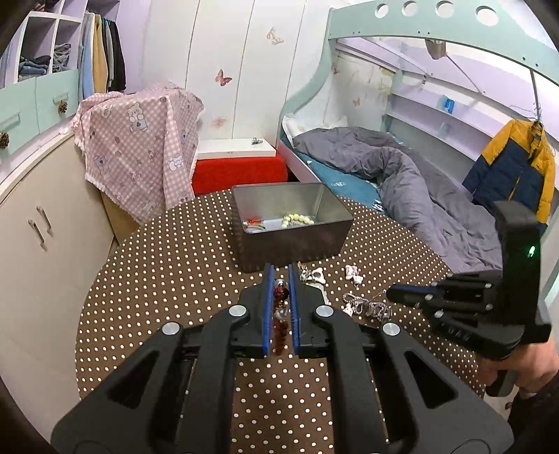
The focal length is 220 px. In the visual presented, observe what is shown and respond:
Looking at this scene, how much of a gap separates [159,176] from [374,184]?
1191 millimetres

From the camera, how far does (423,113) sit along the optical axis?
1.473 metres

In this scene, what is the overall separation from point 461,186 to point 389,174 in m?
0.585

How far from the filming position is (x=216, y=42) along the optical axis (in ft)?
3.672

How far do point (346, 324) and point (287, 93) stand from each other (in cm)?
180.5

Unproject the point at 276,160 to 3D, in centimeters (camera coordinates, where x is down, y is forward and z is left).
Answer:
(-39.9, 150.5, 2.8)

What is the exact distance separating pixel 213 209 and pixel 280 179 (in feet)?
4.261

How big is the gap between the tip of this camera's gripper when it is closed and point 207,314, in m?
0.127

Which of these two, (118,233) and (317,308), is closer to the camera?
(317,308)

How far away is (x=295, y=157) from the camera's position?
1.481m

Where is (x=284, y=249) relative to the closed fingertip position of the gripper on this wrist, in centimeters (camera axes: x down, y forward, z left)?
(0.4, 12.3, -0.4)

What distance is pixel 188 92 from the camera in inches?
43.74

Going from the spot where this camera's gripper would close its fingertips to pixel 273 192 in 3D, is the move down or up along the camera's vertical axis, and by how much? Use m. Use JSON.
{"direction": "up", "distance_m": 0.069}

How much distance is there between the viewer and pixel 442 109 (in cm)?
125.8

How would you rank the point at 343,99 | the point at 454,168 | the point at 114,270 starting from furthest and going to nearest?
the point at 343,99 > the point at 454,168 > the point at 114,270

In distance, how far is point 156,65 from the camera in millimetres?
1058

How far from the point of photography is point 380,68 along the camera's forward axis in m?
1.580

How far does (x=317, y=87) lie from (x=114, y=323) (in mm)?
1900

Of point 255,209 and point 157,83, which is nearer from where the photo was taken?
point 255,209

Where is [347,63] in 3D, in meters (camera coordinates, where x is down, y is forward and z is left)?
(-1.348, 1.487, -0.587)

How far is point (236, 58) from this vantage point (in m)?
1.250

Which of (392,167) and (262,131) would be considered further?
(262,131)

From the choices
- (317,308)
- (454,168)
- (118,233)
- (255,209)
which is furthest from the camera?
(454,168)

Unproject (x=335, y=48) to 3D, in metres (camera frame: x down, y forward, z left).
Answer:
(-1.406, 1.364, -0.456)

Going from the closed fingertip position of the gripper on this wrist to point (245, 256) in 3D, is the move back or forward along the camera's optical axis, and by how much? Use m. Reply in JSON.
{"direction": "forward", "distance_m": 0.111}

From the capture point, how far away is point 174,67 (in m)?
1.129

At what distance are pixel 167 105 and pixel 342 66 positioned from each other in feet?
5.043
